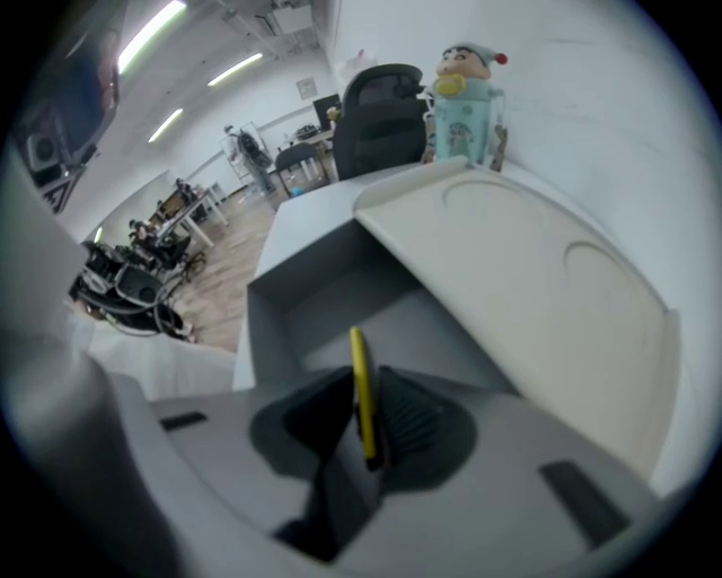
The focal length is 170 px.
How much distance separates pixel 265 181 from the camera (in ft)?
9.52

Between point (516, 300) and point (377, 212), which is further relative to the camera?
point (377, 212)

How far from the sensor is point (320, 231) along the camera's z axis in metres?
0.26

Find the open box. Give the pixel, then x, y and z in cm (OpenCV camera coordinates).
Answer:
(275, 304), at (-8.6, 2.0, 15.1)

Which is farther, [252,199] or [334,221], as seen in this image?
[252,199]

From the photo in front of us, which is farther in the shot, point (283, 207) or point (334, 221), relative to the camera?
point (283, 207)

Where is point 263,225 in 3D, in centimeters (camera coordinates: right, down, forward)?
(-151.8, -87.3, 223.6)

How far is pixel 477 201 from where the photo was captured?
0.11 meters

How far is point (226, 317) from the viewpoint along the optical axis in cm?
133.0

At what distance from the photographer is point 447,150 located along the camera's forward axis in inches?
7.12

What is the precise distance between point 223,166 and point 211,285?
190.56 inches

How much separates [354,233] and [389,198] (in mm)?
42

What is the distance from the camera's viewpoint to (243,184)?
4282mm

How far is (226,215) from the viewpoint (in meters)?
3.11

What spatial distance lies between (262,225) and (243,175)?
382.8 cm

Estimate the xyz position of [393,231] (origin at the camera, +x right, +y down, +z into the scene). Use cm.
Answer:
(1.8, -3.4, 10.7)

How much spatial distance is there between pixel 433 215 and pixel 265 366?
0.15 meters

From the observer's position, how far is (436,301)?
5.55 inches
